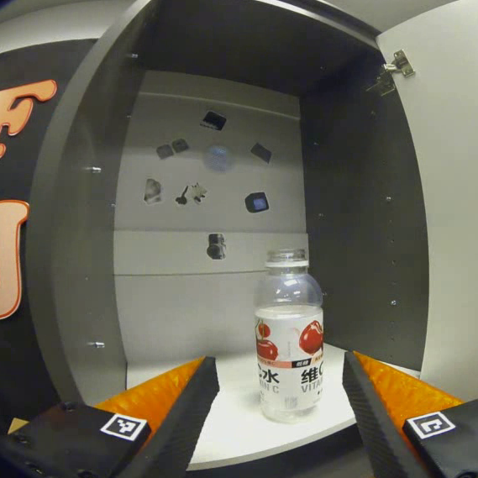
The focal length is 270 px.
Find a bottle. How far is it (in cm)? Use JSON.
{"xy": [289, 324], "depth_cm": 21.6}
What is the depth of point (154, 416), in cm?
7.6
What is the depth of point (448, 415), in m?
0.060
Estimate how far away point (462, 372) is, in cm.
22.1
